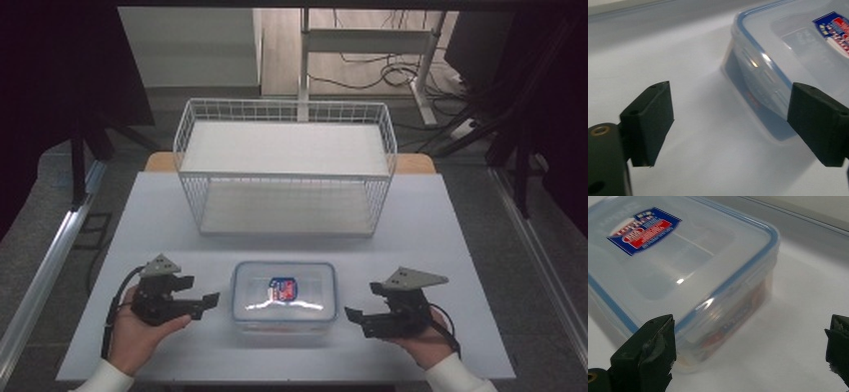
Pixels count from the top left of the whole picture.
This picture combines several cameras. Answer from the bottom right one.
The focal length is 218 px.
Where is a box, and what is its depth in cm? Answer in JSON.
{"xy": [660, 260], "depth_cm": 16.2}
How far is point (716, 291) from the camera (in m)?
0.14
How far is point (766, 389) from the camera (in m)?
0.16
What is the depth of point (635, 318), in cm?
13.9
